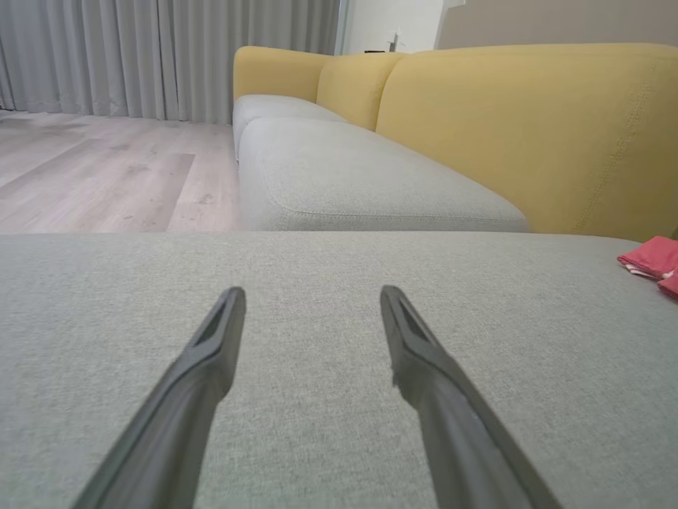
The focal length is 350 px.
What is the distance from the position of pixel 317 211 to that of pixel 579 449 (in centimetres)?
46.4

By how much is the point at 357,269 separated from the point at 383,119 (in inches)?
53.24

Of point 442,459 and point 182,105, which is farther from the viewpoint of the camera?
point 182,105

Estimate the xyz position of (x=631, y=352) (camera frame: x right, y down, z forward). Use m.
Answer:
(0.215, 0.072, 0.260)

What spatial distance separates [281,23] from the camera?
3063 mm

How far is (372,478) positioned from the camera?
5.94 inches

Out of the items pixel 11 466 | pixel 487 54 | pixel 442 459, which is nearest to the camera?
pixel 442 459

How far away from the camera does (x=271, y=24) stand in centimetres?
304.5

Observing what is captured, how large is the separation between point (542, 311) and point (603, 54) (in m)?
0.666

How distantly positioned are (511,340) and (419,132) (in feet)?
3.604

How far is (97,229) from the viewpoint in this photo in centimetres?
108.2

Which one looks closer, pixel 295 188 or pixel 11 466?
pixel 11 466

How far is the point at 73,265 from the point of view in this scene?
267mm

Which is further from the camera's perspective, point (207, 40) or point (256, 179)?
point (207, 40)

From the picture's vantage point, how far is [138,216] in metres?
1.219

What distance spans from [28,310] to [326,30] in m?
3.639

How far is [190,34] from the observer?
2892mm

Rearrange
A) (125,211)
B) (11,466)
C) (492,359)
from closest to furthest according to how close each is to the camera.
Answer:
(11,466) < (492,359) < (125,211)

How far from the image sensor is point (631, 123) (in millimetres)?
625

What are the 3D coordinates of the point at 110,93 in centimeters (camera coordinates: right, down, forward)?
(-201.2, -142.6, 289.3)

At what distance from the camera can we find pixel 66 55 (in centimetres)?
267.5

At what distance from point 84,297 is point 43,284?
43mm

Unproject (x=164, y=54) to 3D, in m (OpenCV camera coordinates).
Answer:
(-1.506, -1.741, 2.898)
